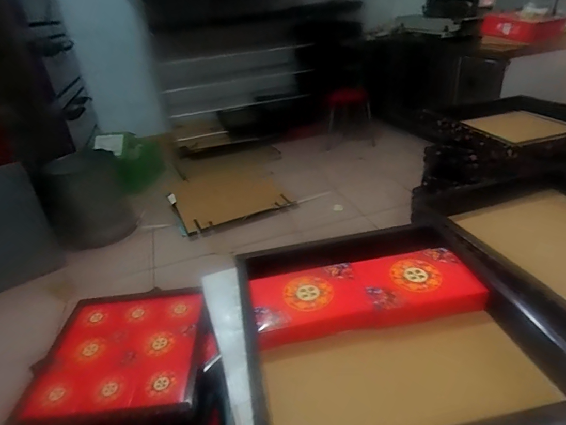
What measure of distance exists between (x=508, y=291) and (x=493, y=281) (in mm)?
28

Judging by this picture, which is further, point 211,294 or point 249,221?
point 249,221

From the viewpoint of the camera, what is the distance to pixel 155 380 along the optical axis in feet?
3.156

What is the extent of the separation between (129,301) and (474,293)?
44.36 inches

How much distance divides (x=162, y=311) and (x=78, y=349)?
0.849 ft

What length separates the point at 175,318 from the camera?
116.6 centimetres

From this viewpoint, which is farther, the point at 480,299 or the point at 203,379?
the point at 203,379

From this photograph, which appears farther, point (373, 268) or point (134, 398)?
point (134, 398)

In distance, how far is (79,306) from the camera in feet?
4.354

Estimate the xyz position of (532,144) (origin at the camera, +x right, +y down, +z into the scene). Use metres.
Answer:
(0.690, -0.188, 1.043)

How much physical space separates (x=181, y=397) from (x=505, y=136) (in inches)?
44.84

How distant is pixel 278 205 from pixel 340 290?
1.803m

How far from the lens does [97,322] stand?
4.038 ft

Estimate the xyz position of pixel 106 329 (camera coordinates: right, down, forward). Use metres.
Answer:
(-0.564, 0.372, 1.201)

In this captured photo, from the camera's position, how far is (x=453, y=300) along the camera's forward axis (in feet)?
2.051

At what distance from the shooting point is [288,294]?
664mm

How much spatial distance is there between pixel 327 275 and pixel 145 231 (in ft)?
6.318

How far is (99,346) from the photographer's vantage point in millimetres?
1123

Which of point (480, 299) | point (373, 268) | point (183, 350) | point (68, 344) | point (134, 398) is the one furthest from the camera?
point (68, 344)

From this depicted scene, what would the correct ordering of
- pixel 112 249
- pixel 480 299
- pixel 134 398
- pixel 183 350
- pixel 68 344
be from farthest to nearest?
pixel 112 249 > pixel 68 344 > pixel 183 350 > pixel 134 398 > pixel 480 299

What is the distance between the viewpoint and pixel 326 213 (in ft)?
7.759

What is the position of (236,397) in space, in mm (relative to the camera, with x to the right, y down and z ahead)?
(-69, 276, 563)

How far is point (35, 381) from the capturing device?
1036 mm
